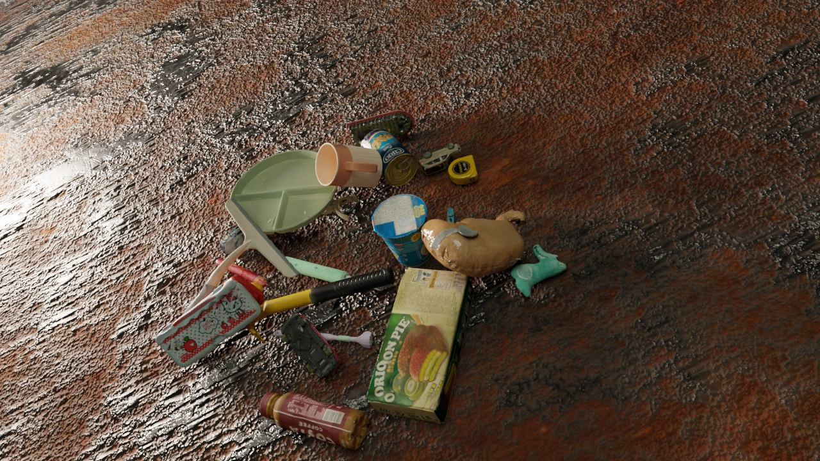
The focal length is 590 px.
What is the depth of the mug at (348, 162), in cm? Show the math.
Opposite edges: (315, 163), (382, 167)
True size ≈ 13.0 cm
Size in the image = √((382 - 315)² + (167 - 163)²) = 67 px
Distance = focal length × true size / size in the image = 590 × 13.0 / 67 = 114.5 cm
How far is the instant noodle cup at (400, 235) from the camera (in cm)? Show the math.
Opposite edges: (405, 194), (405, 266)
True size ≈ 12.9 cm
Size in the image = 266 - 194 = 72 px
Distance = focal length × true size / size in the image = 590 × 12.9 / 72 = 105.7 cm
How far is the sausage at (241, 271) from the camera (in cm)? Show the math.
Opposite edges: (217, 259), (266, 285)
True size ≈ 11.1 cm
Size in the image = √((266 - 217)² + (285 - 259)²) = 55 px
Distance = focal length × true size / size in the image = 590 × 11.1 / 55 = 119.1 cm
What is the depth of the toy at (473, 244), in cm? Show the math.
Opposite edges: (421, 231), (525, 219)
True size ≈ 17.6 cm
Size in the image = √((525 - 421)² + (231 - 219)²) = 105 px
Distance = focal length × true size / size in the image = 590 × 17.6 / 105 = 98.9 cm
